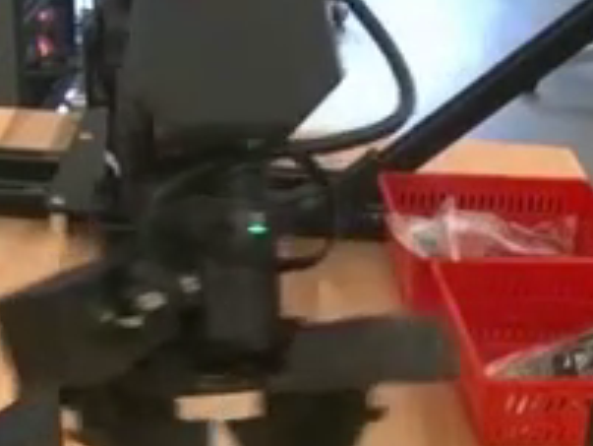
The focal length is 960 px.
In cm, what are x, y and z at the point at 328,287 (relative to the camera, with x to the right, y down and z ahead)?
(2.1, 4.4, 64.3)

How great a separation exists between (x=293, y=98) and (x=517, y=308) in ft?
1.154

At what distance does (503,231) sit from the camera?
23.43 inches

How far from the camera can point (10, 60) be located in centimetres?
206.5

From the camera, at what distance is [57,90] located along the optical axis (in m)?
2.541

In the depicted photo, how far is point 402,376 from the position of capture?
29.0 cm

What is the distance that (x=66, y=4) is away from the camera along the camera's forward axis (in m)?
2.749

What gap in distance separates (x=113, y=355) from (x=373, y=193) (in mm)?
415

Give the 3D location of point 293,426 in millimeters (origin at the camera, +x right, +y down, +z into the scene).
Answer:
(-1, 69, 318)

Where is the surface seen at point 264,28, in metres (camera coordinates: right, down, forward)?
(-0.010, -0.056, 0.282)

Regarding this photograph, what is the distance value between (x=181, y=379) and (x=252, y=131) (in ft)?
0.331

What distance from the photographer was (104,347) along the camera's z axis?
0.293 m

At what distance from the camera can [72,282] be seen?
0.291m

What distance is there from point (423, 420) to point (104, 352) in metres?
0.282

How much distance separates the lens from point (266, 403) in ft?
1.054

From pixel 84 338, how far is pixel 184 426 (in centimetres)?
8.8

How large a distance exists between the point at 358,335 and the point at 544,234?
1.248 feet

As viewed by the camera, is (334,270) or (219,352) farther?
(334,270)

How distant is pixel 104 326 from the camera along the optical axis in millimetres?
290
